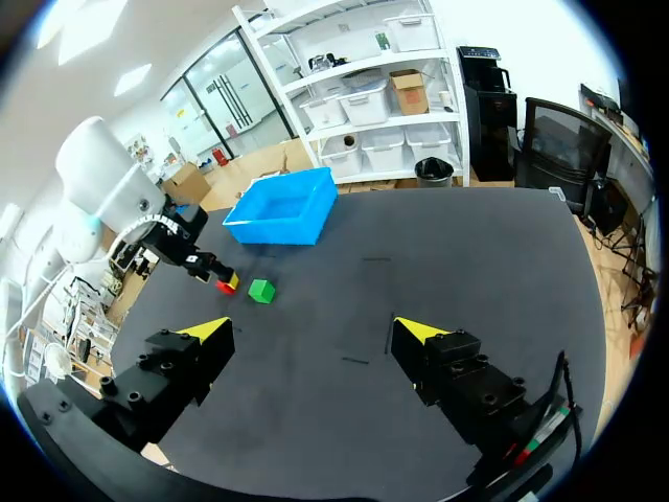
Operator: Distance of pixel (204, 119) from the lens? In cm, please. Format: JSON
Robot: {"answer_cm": 346}
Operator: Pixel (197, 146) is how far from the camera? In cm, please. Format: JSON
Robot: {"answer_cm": 399}
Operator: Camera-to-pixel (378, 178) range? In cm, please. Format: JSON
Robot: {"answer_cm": 153}
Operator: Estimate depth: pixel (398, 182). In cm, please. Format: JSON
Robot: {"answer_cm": 160}
